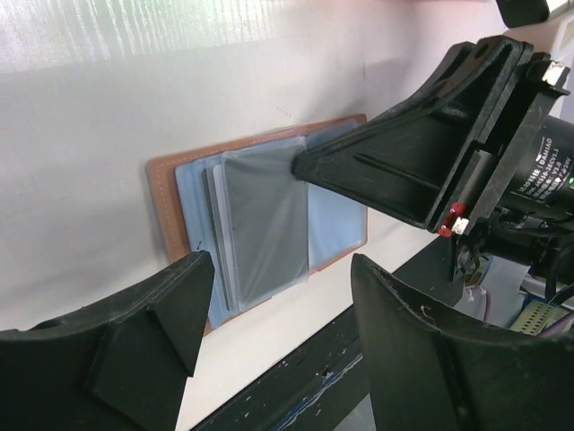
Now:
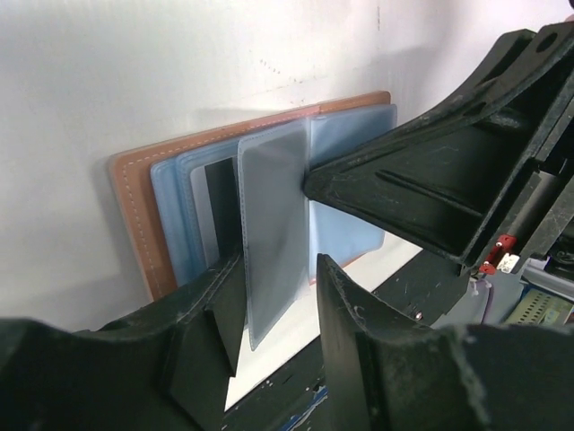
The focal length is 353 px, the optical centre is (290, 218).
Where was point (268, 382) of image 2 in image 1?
[284, 362]
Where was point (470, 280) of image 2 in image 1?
[465, 287]
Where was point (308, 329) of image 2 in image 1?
[317, 318]
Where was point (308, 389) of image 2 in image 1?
[317, 374]
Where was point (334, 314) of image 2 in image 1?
on the gripper
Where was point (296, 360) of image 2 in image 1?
[307, 345]
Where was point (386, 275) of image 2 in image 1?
hidden
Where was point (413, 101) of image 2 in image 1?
hidden
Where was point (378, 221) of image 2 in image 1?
moved
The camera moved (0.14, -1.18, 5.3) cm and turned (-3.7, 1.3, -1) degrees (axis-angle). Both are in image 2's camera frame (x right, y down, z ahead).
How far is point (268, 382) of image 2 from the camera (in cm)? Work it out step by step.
Same point in image 1: (284, 362)
Lens distortion: small
Corrected for the turn = (284, 362) rotated by (3.7, -1.3, 1) degrees = (274, 336)
Shift in y = 336 - 382 = -46 px
Pixels from centre = 336 - 218 = 118 px
Depth = (focal length * move down - pixels from centre * move ahead) / shift = (353 * (-1.18) - 118 * 5.3) / (-46) = (-416.54 - 625.4) / (-46) = -1041.94 / (-46) = 22.7 cm
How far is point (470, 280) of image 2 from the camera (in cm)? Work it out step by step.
Same point in image 1: (465, 287)
Lens distortion: small
Corrected for the turn = (465, 287) rotated by (3.7, -1.3, 1) degrees = (452, 266)
Shift in x = 452 - 470 = -18 px
Pixels from centre = 452 - 290 = 162 px
Depth = (focal length * move right - pixels from centre * move ahead) / shift = (353 * 0.14 - 162 * 5.3) / (-18) = (49.42 - 858.6) / (-18) = -809.18 / (-18) = 45.0 cm
